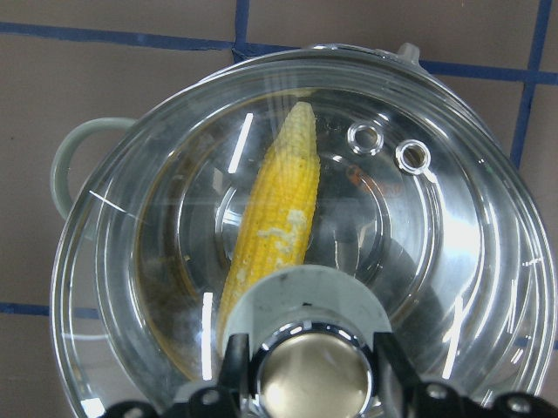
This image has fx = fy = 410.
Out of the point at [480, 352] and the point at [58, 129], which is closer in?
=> point at [480, 352]
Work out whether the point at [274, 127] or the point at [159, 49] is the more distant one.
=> point at [159, 49]
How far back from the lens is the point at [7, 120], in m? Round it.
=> 0.32
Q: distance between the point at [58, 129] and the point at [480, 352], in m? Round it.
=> 0.34
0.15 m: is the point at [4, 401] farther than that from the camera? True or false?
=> True
